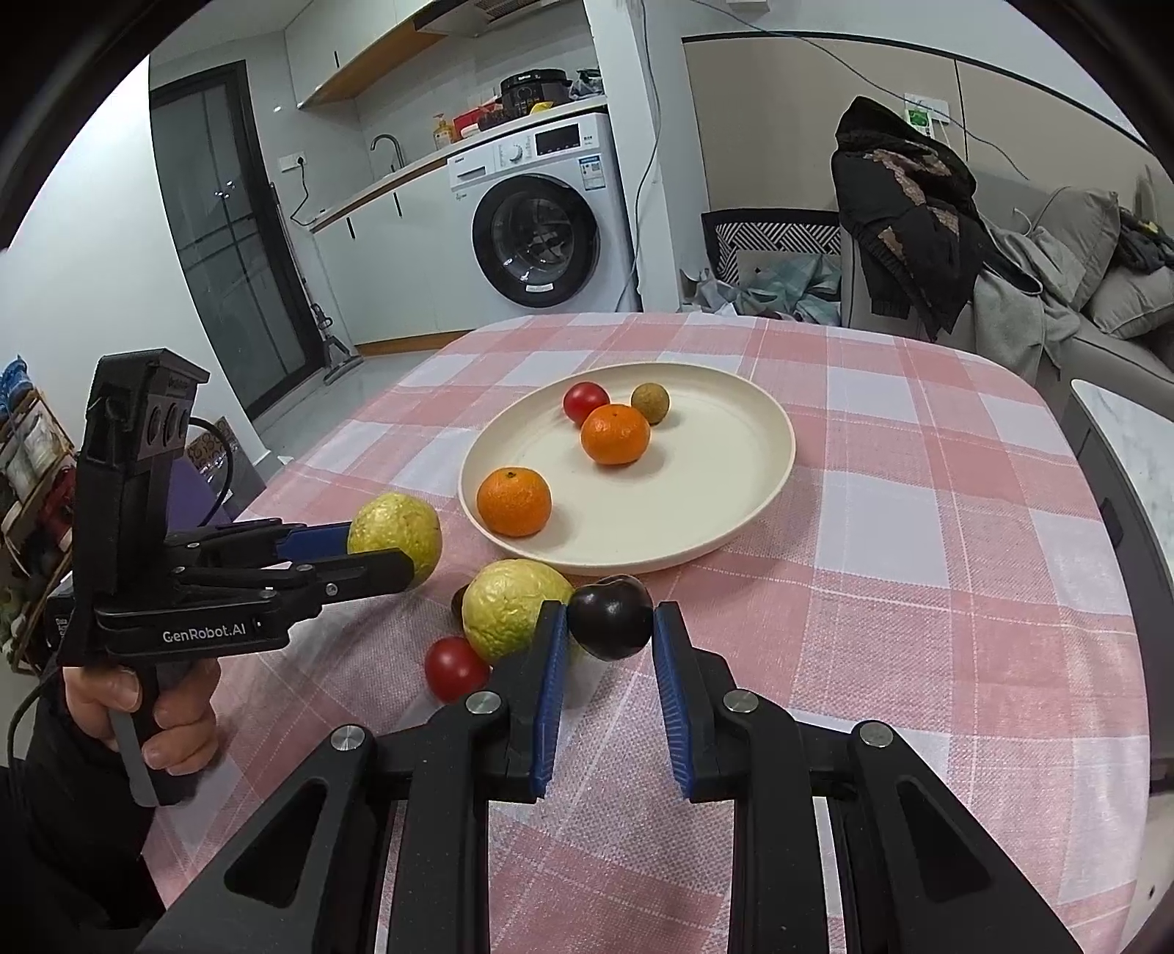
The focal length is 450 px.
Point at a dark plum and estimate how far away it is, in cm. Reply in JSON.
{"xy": [610, 615], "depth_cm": 11.8}
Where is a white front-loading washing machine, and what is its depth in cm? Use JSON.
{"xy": [552, 221], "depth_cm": 135.7}
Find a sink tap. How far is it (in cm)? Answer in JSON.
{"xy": [400, 153], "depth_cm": 166.7}
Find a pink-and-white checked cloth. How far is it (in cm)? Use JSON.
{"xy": [918, 514], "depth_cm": 20.7}
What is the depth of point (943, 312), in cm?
70.2
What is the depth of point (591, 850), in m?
0.12
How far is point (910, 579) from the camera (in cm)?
17.9
